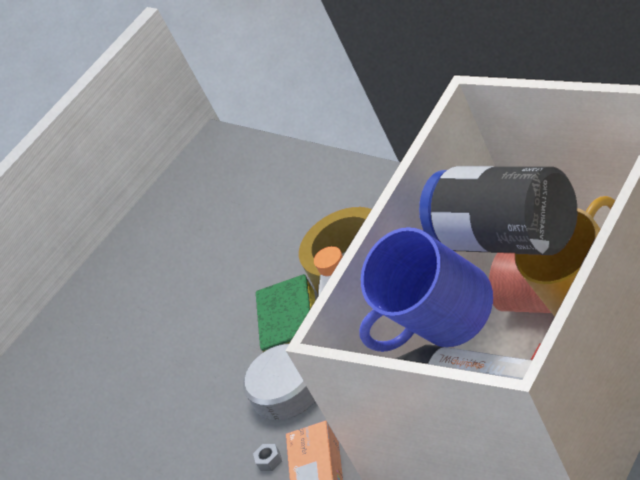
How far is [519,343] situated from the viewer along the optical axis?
6.173 ft

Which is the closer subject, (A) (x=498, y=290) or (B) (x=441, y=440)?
(B) (x=441, y=440)

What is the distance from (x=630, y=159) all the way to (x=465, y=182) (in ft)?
0.67

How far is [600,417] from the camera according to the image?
1651 millimetres

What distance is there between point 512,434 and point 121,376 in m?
0.63

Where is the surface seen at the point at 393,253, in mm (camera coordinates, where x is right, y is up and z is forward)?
(69, -13, 1688)

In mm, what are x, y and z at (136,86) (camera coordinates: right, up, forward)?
(-233, 194, 2274)

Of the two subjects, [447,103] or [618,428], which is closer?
[618,428]

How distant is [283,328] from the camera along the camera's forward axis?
2.00 metres

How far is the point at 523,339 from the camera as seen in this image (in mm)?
1883

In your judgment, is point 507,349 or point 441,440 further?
point 507,349

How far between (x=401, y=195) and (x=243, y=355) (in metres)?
0.34

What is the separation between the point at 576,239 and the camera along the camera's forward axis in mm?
1804

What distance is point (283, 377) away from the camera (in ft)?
6.34

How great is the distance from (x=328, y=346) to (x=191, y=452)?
30.7 cm

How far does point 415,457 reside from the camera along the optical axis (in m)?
1.72

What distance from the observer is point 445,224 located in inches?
68.62
